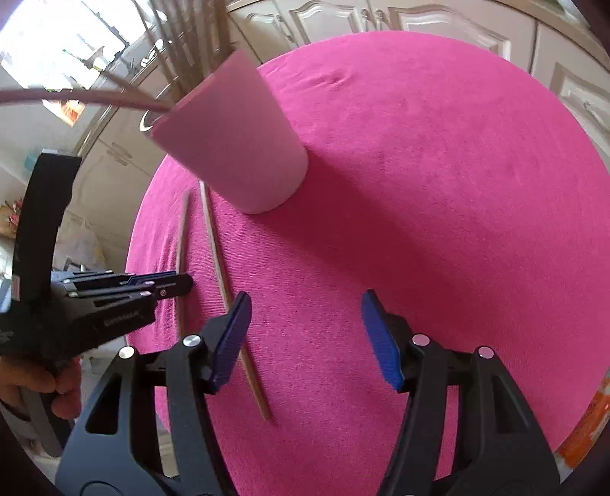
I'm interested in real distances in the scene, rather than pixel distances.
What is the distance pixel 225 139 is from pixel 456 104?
192 millimetres

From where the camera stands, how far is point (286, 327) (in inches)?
5.62

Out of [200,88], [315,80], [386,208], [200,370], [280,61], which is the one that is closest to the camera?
[200,370]

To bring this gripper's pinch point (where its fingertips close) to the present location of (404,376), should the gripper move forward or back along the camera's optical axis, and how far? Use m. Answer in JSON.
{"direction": "back", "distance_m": 0.066}

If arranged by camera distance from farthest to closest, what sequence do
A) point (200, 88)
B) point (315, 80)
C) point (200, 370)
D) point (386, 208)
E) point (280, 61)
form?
1. point (280, 61)
2. point (315, 80)
3. point (386, 208)
4. point (200, 88)
5. point (200, 370)

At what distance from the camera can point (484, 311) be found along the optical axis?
0.101 metres

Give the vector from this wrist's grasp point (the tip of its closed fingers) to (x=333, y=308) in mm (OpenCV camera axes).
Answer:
(15, 8, 8)

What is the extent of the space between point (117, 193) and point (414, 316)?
1.335 metres

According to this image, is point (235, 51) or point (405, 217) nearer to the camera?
point (235, 51)

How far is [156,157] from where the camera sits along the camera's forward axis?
0.976 m

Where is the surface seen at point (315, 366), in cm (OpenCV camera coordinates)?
(0.5, 8.0, 12.7)

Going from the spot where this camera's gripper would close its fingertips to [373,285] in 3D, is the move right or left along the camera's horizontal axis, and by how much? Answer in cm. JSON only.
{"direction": "right", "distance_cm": 3.8}

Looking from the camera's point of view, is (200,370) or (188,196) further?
(188,196)

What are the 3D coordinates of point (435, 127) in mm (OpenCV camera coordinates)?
(103, -86, 154)

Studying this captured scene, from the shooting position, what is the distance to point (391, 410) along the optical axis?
0.329ft

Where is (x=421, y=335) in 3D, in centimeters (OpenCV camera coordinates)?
(4.4, 3.9, 7.7)

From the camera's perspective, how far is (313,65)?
24.6 cm

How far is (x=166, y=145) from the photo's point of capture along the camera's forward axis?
0.110 m

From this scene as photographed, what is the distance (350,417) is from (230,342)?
0.293 ft

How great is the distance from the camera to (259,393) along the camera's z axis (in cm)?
13.0

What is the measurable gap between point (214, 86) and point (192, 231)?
0.149 meters

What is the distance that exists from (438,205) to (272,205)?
0.120m

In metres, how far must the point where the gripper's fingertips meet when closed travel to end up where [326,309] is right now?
0.016

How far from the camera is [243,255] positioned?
17.4 cm

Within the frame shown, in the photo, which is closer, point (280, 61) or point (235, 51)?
point (235, 51)

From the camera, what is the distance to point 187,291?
17.8 cm

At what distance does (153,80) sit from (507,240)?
123.8 centimetres
